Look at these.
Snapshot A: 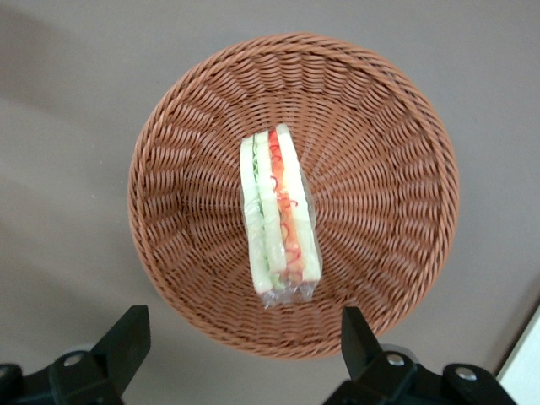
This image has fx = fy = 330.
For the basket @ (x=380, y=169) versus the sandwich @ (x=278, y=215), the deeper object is the basket.
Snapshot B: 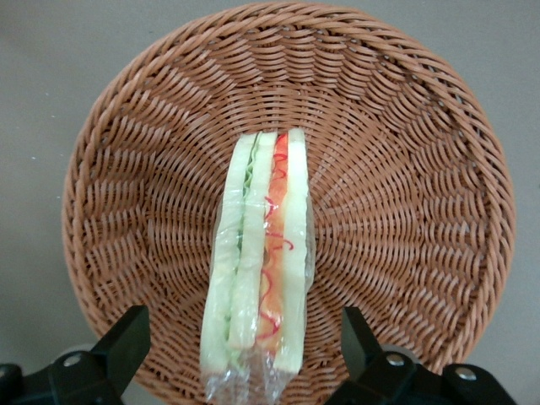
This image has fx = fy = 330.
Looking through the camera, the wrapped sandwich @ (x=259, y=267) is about 16.3 cm away.
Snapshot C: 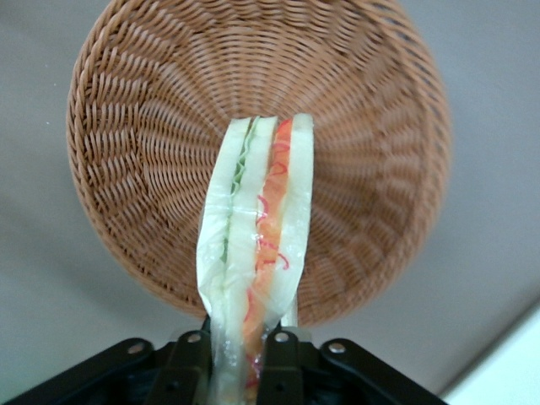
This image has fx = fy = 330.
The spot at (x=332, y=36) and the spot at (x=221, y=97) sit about 10.0 cm from each other.
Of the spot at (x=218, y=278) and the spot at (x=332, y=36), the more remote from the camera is the spot at (x=332, y=36).
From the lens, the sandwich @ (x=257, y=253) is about 13.4 cm away.
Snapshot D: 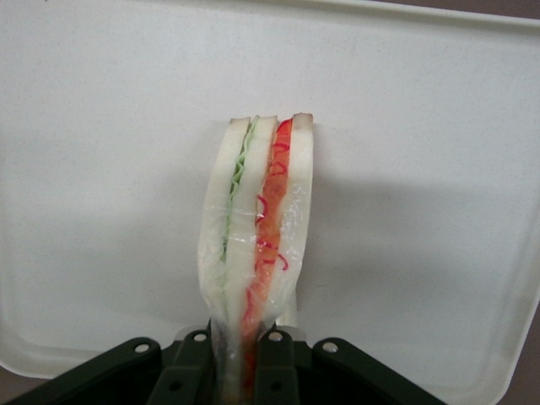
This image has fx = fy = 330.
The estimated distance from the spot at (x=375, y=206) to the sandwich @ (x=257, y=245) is 10.6 cm.
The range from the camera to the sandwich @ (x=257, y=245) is 13.7 cm.
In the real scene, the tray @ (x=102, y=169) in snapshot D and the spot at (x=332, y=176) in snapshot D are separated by 14.8 cm, point to point.
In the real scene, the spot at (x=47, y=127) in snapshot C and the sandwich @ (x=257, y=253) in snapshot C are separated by 30.2 cm, point to point.
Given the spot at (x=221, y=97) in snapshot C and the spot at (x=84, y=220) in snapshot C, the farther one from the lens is the spot at (x=84, y=220) in snapshot C.
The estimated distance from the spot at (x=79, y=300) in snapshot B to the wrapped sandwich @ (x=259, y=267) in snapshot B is 14.8 cm.
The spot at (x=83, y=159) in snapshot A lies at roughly 34.3 cm from the camera.
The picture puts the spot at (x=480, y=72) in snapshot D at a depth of 19.0 cm.
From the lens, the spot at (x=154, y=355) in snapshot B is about 24.3 cm away.
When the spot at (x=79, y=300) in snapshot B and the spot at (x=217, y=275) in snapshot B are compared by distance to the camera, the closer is the spot at (x=217, y=275) in snapshot B.
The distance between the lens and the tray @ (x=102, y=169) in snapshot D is 21.0 cm.
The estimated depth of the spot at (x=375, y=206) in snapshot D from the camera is 21.2 cm.
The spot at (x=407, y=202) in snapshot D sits 21.1 cm from the camera.
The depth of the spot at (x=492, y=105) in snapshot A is 32.0 cm.
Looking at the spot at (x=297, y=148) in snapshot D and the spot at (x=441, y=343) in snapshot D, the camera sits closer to the spot at (x=297, y=148) in snapshot D.
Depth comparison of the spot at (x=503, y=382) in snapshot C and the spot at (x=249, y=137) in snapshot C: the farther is the spot at (x=503, y=382) in snapshot C.
